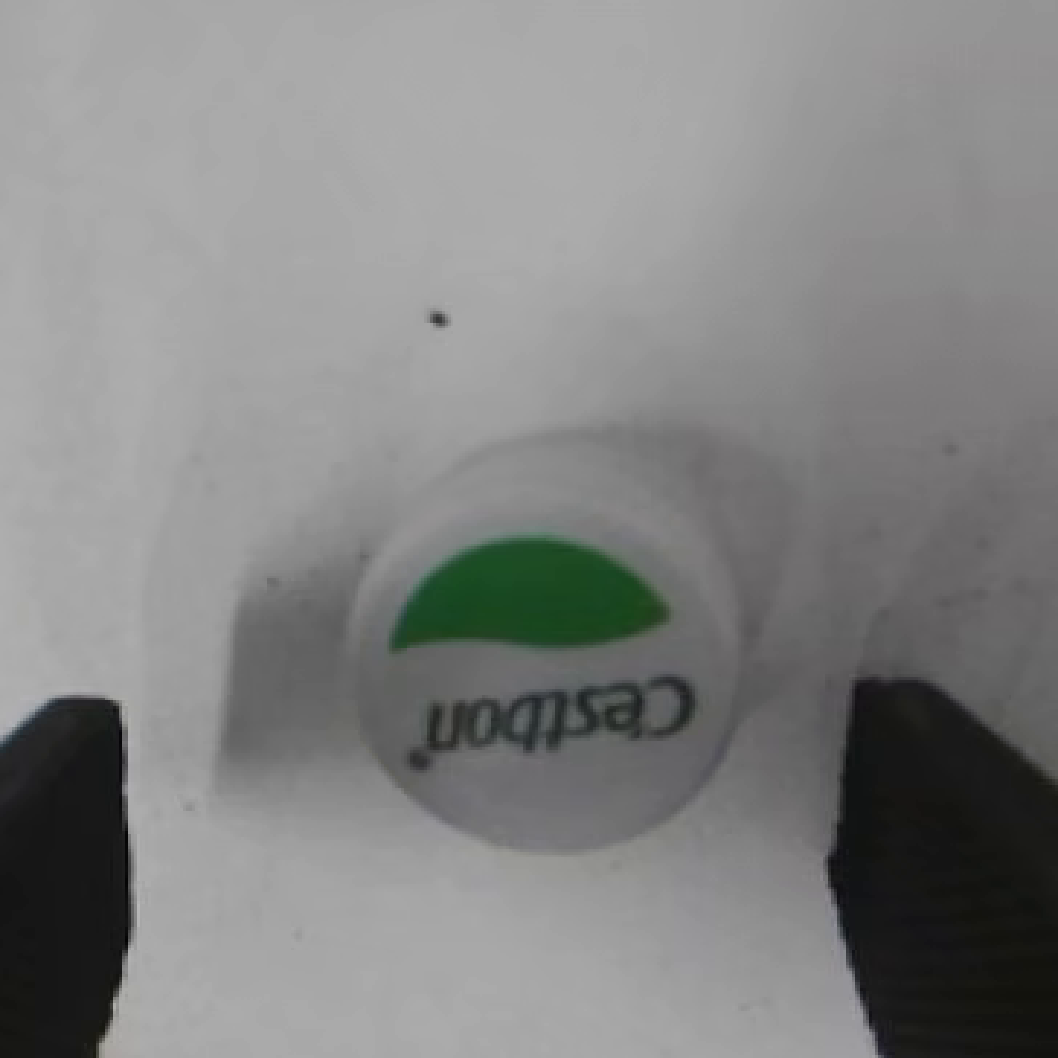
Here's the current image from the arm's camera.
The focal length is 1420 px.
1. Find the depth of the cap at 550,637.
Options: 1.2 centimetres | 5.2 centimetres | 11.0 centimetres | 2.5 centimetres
11.0 centimetres
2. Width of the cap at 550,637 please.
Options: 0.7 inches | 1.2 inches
1.2 inches
